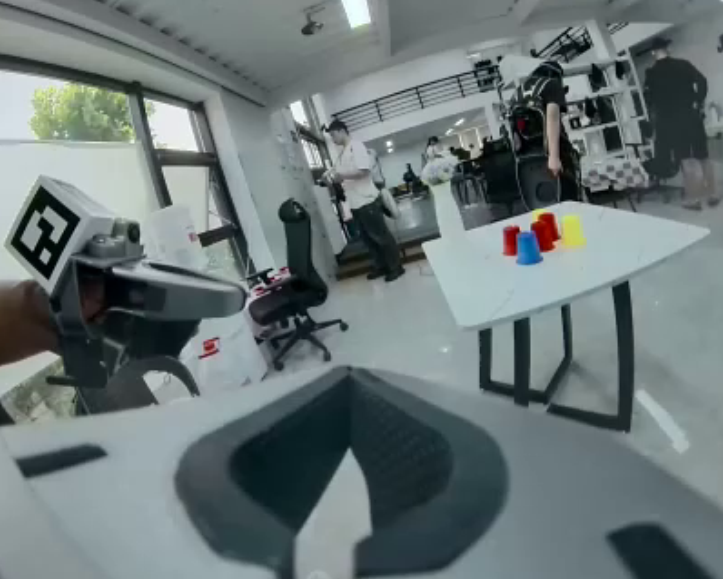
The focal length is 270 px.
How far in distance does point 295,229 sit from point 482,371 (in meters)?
1.563

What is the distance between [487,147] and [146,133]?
153.41 inches

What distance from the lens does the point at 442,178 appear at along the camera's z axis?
2.947 feet

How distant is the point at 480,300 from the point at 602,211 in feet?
2.215

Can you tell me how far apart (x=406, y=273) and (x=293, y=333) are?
1.500 metres

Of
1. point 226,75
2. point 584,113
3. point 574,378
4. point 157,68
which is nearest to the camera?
point 574,378

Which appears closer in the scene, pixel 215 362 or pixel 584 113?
pixel 215 362

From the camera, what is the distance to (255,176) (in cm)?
262.4

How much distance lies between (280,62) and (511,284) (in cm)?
360.2

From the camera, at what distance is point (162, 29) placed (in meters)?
1.266

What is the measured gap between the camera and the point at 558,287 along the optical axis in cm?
51.4

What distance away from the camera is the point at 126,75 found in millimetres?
1327

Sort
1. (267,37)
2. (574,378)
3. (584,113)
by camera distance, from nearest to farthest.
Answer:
(574,378) < (267,37) < (584,113)

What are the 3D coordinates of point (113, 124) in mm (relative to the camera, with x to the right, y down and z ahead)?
(-1942, -1189, 1418)

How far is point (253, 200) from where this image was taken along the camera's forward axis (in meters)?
2.712

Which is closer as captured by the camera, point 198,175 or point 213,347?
point 213,347

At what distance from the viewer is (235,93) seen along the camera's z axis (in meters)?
2.553

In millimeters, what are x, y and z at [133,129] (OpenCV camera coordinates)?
(-1894, -1233, 1600)

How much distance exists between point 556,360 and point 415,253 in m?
2.415

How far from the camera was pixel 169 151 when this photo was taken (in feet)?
6.468

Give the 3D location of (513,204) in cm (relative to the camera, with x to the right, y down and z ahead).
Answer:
(205.3, -108.3, 329.7)

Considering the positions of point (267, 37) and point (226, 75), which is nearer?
point (267, 37)

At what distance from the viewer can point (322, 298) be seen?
6.869 feet
